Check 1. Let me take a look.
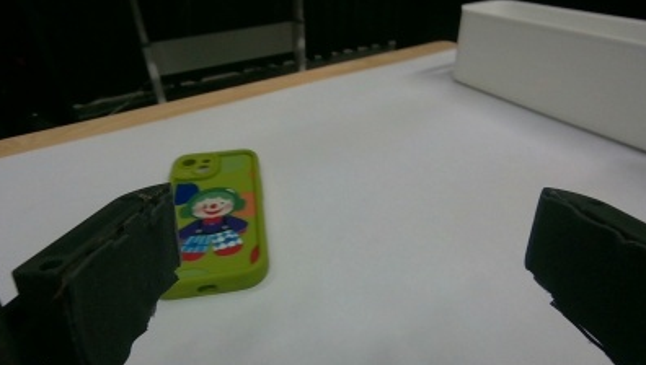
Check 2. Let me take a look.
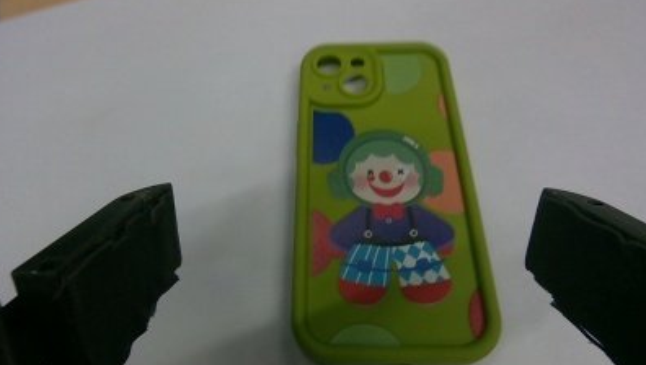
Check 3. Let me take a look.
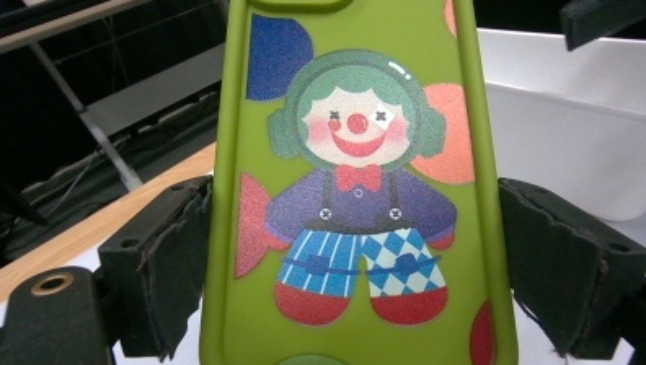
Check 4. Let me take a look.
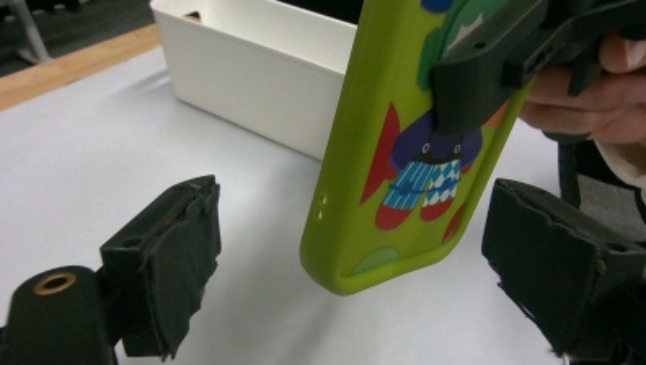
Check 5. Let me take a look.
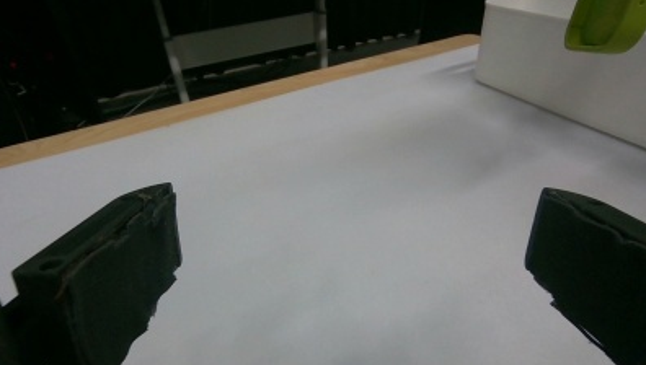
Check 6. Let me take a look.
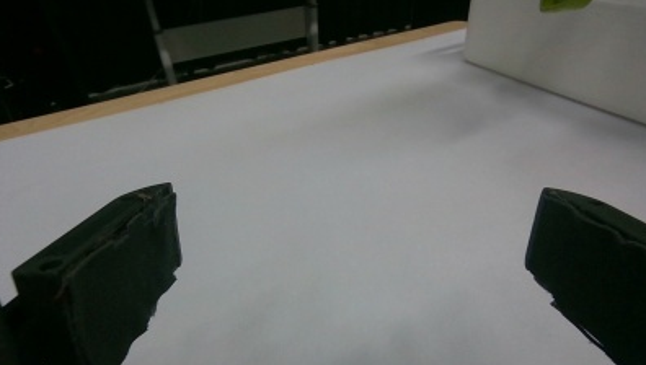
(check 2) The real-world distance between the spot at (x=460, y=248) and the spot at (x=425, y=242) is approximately 14 mm.
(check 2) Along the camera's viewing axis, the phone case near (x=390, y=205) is 147 mm out.
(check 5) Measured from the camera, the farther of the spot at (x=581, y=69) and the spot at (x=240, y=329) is the spot at (x=581, y=69).
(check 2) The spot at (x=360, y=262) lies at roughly 137 mm from the camera.
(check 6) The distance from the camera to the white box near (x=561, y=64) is 368 mm.
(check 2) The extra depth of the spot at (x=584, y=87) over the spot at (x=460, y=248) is 44 mm.
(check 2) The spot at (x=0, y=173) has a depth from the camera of 172 mm.
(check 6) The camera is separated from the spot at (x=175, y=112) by 378 mm.
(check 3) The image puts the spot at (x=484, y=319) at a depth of 82 mm.
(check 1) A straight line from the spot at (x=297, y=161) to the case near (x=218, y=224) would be 109 mm long.
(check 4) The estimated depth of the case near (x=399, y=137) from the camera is 90 mm.
